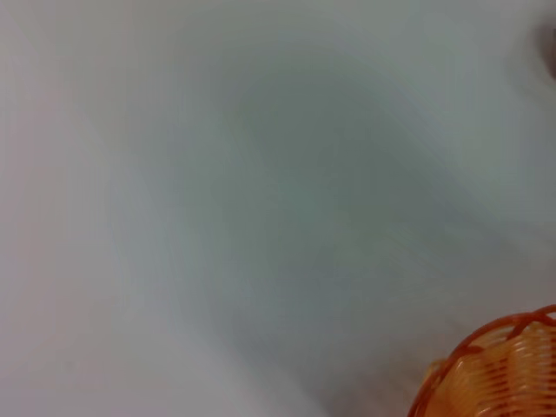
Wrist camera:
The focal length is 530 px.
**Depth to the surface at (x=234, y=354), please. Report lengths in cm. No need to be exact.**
23 centimetres or so.

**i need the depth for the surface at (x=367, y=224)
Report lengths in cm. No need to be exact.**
26 centimetres, roughly.

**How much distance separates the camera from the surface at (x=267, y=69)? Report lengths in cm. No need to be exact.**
About 29 centimetres from the camera.

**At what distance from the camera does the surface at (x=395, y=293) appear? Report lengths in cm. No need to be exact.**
Somewhere near 25 centimetres.

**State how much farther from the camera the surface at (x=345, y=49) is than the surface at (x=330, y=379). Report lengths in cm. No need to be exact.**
Something like 7 centimetres.

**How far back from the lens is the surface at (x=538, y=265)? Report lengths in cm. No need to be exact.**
I'd estimate 26 centimetres.

